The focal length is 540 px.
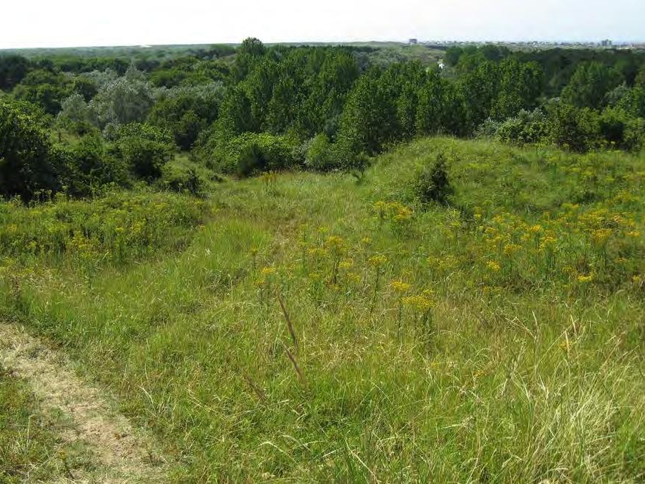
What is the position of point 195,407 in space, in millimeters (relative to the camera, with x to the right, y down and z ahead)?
(-716, 933, 3012)

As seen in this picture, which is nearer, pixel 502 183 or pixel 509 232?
pixel 509 232

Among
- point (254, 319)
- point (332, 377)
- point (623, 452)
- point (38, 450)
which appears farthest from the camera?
point (254, 319)

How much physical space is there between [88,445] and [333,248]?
3552 millimetres

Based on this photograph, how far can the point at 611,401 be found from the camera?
2453 mm

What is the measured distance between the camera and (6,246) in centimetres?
588

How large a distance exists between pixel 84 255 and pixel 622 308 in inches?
197

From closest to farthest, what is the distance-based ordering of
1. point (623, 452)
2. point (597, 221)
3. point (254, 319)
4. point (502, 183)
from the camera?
1. point (623, 452)
2. point (254, 319)
3. point (597, 221)
4. point (502, 183)

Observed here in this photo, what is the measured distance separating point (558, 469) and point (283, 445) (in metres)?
1.27

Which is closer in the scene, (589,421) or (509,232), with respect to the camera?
(589,421)

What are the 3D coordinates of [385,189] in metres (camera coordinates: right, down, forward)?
(1.23, -1.03, 10.48)

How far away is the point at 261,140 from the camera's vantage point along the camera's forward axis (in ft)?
79.5

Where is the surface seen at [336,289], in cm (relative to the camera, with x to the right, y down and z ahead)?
(12, 42, 476)

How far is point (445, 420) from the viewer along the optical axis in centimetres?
259

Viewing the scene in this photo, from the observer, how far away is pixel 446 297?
4.78 m

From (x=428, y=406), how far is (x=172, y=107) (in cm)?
4046

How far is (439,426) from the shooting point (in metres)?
2.55

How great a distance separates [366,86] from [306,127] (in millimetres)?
9485

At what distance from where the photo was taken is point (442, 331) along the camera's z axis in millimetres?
3883

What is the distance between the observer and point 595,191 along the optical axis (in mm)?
8715

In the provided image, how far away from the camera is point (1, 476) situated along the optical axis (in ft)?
8.07

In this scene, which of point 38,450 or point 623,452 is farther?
point 38,450

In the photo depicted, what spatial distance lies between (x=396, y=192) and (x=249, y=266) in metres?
4.97
